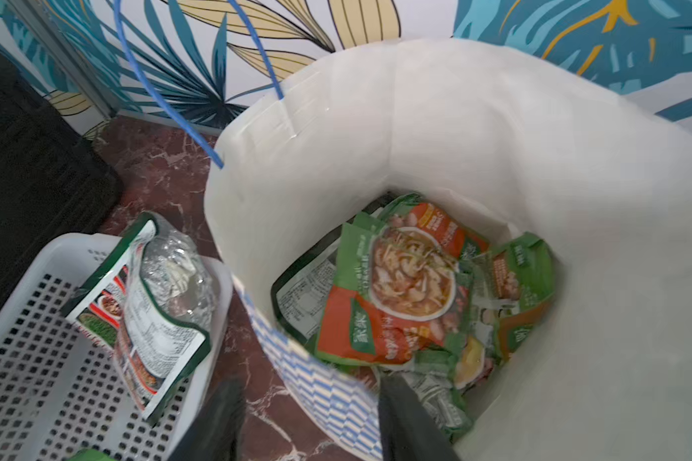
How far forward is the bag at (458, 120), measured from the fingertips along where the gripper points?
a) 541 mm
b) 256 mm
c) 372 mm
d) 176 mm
b
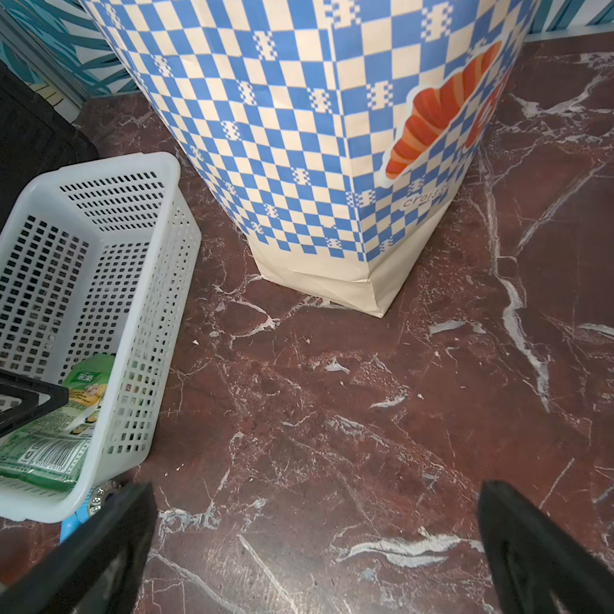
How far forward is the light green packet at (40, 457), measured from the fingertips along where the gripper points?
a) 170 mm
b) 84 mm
a
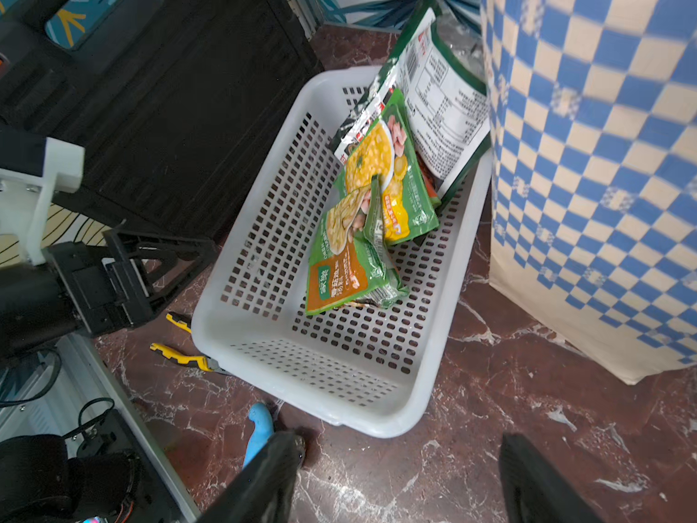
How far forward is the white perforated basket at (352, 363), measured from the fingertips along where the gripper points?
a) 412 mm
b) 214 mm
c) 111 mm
b
